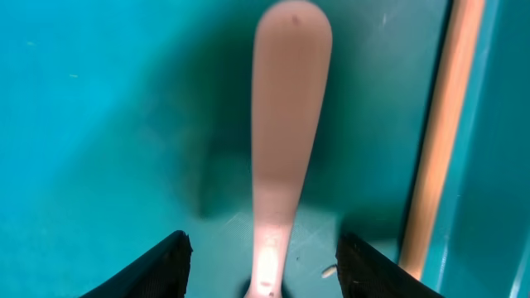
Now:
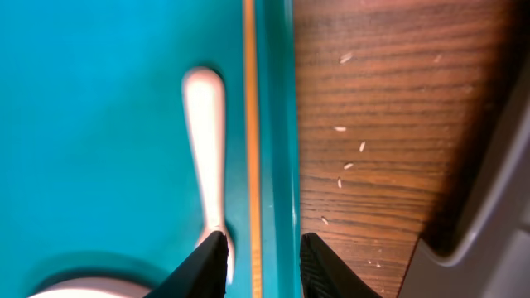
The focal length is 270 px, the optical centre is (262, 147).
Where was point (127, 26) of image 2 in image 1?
out of view
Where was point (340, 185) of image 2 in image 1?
out of view
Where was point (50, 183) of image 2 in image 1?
[55, 191]
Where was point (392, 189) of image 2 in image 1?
out of view
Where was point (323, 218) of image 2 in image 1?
out of view
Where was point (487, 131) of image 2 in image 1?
out of view
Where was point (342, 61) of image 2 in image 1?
out of view
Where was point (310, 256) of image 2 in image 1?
on the gripper
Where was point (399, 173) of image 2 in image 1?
out of view
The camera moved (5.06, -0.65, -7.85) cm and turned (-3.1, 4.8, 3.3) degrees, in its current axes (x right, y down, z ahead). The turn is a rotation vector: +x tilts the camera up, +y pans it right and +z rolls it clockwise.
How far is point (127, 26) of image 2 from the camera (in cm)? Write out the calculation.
Same point in image 1: out of view, so can't triangulate
Depth ≈ 15.0 cm
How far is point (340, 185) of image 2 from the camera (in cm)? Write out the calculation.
Same point in image 1: out of view, so can't triangulate
Depth ≈ 17.4 cm
